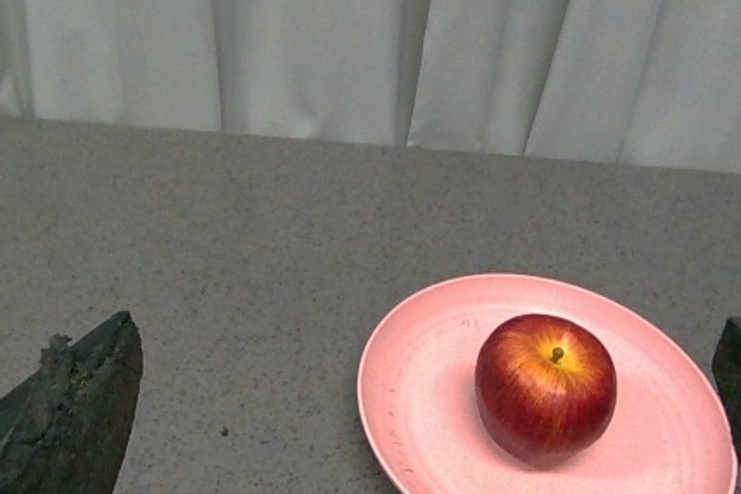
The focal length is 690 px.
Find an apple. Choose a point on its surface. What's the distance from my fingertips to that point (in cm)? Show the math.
Where the fingertips would meet: pixel (427, 338), depth: about 10.2 cm
Apple: pixel (544, 375), depth: about 37.3 cm
Forward = object depth - fingertip depth = 37.3 - 10.2 = 27.1 cm
Right of the fingertips: about 9.1 cm
Down from the fingertips: about 7.0 cm
Total distance = sqrt(forward^2 + right^2 + down^2) = sqrt(27.1^2 + 9.1^2 + 7.0^2) = 29.4 cm
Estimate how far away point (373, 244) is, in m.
0.587
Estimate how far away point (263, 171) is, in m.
0.673
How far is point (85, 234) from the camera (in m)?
0.575
